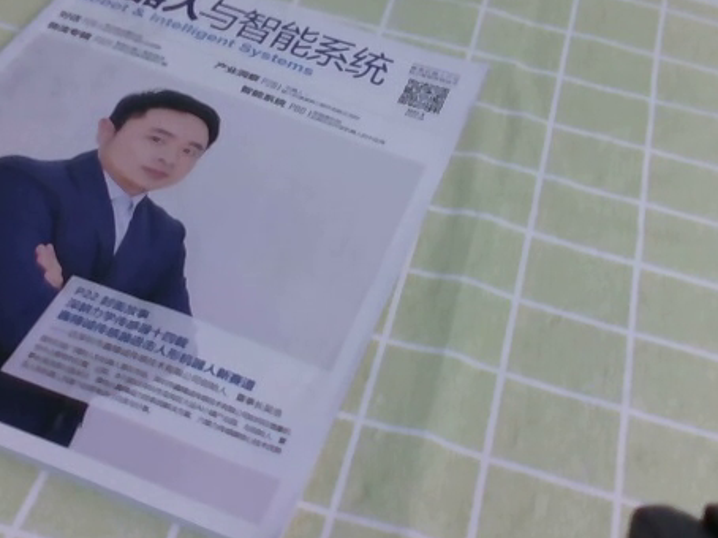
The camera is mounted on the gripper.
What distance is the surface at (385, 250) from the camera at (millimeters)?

413

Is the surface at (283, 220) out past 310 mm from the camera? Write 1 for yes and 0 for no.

1

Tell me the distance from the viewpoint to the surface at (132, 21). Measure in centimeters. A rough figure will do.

49

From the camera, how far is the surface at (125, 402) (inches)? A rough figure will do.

14

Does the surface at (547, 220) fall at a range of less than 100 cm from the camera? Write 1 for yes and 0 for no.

1

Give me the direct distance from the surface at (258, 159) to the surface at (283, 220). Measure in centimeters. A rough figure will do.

4

